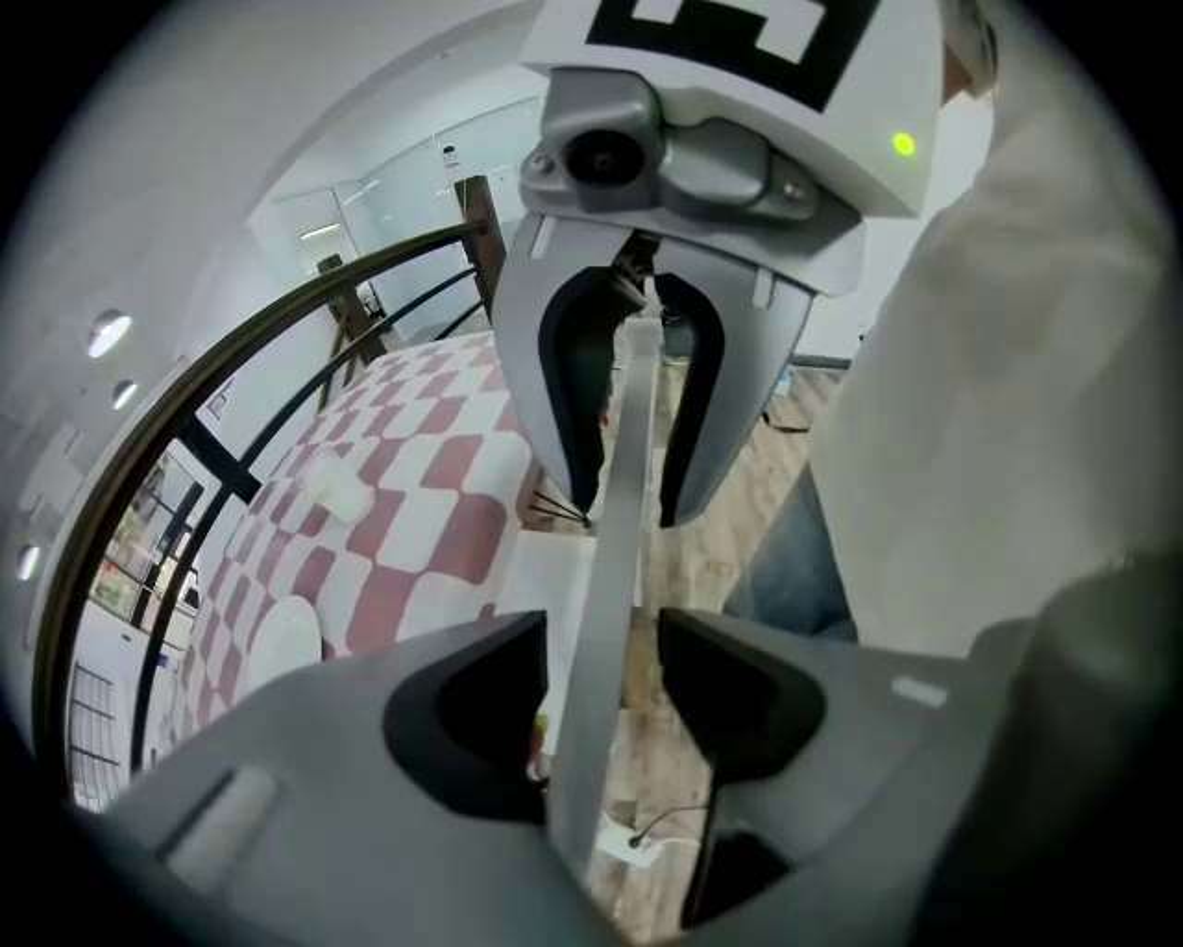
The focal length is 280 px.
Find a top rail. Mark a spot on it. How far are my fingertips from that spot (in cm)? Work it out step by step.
Where the fingertips would meet: at (617, 600), depth ~ 11.0 cm
Top rail: at (609, 539), depth ~ 9.8 cm
Ahead = object depth - fingertip depth = 9.8 - 11.0 = -1.2 cm
Right of the fingertips ~ -0.4 cm
Down from the fingertips ~ -3.0 cm
Straight-line distance = sqrt(ahead**2 + right**2 + down**2) = sqrt((-1.2)**2 + (-0.4)**2 + (-3.0)**2) = 3.3 cm
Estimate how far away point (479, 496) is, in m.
0.260
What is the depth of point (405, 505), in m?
0.263
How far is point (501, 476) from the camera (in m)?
0.282
